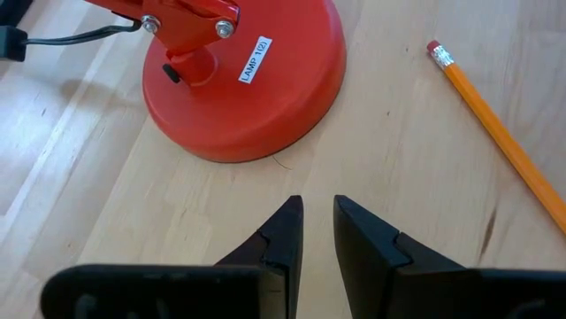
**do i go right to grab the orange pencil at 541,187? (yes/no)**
Yes

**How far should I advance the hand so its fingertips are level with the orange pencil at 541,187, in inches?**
1.1 in

